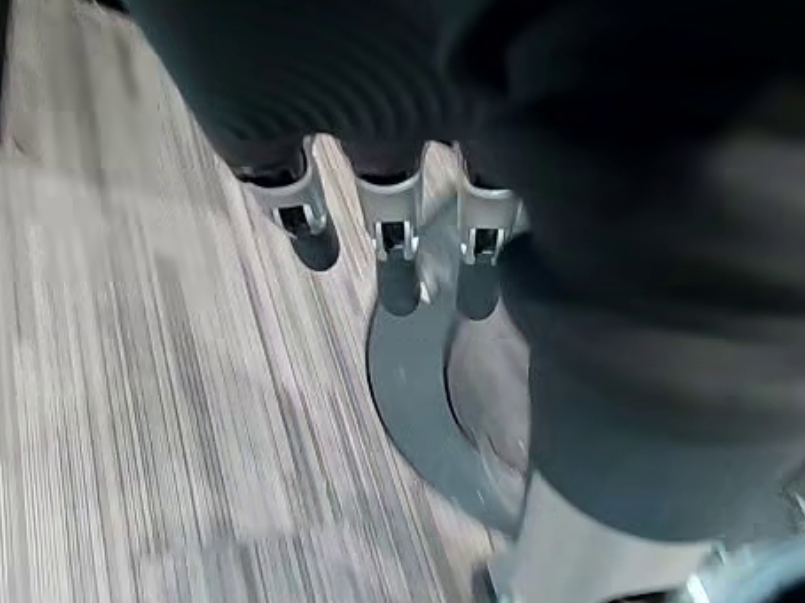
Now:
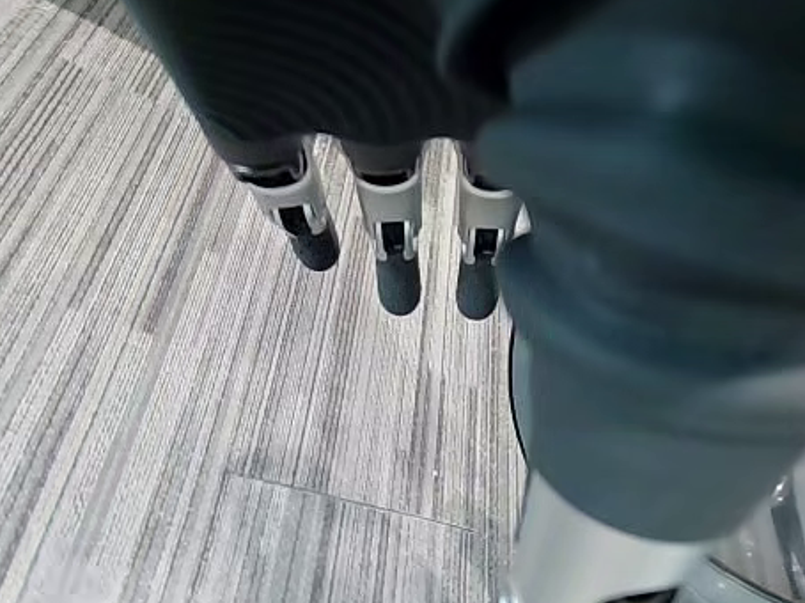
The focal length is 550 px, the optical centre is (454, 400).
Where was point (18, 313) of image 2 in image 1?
out of view
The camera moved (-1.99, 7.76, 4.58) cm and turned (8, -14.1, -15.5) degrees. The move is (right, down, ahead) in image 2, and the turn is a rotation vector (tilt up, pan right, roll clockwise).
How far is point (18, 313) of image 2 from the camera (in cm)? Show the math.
Match in image 1: out of view, so can't triangulate
Depth ≈ 45.3 cm
